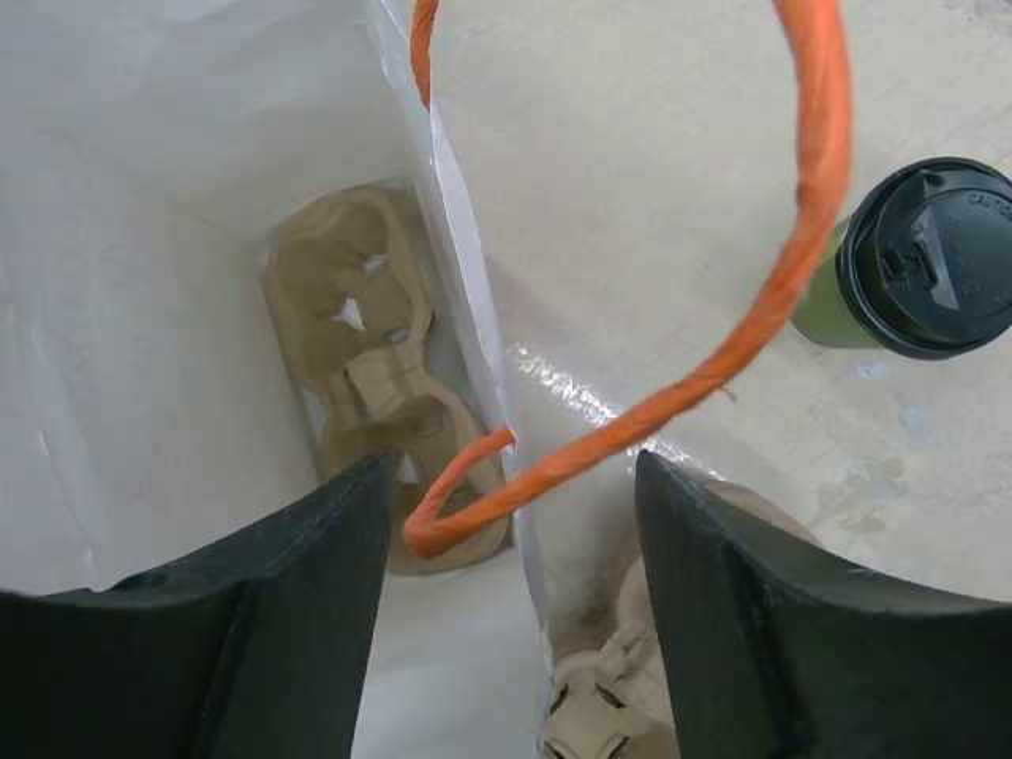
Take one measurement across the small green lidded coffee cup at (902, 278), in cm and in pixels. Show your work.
Real size ≈ 8.5 cm
Edges: (902, 168), (902, 354)
Size in pixels = 354 − 168 = 186 px
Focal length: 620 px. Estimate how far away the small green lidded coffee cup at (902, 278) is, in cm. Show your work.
Depth = focal length × real size / size in pixels = 620 × 8.5 / 186 = 28.3 cm
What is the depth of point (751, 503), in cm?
30.6
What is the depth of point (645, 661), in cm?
31.4
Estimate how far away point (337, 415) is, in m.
0.345
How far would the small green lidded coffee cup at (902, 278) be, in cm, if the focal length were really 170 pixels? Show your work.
Depth = focal length × real size / size in pixels = 170 × 8.5 / 186 = 7.8 cm
